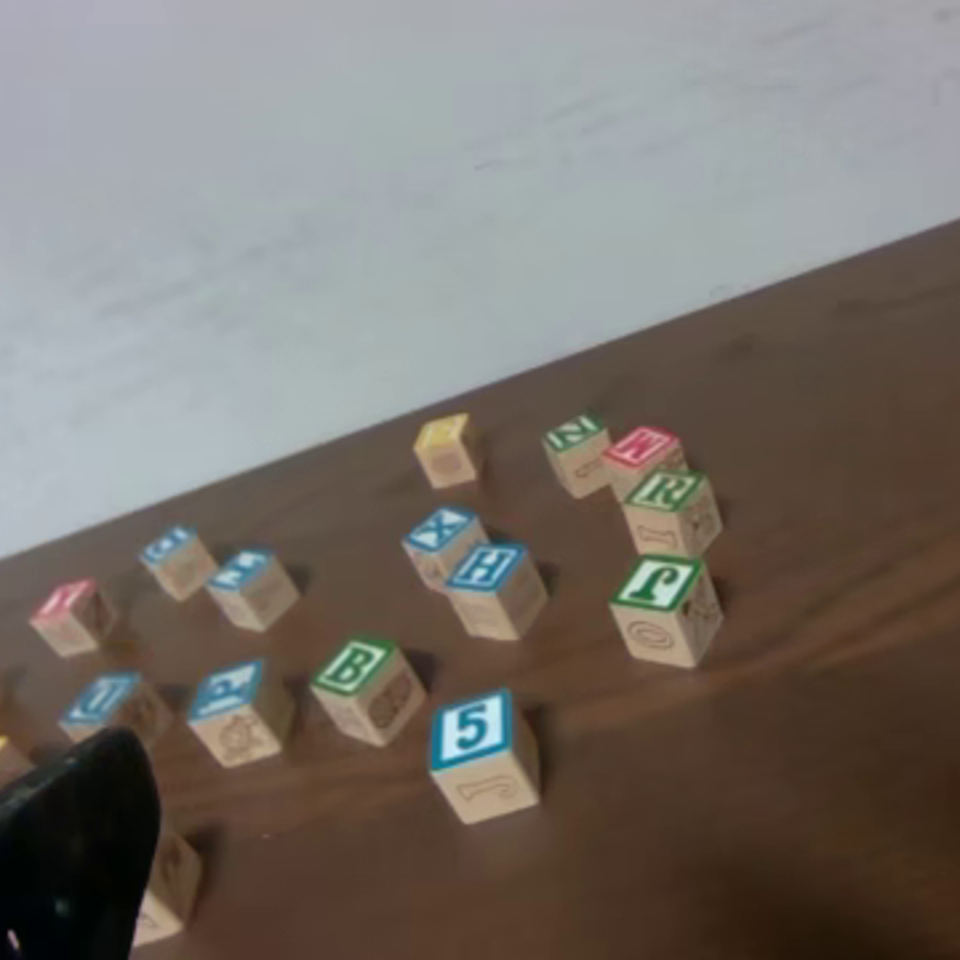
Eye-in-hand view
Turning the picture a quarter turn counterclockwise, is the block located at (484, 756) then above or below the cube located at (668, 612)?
below
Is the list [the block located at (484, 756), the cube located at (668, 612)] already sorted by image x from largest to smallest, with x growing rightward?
no
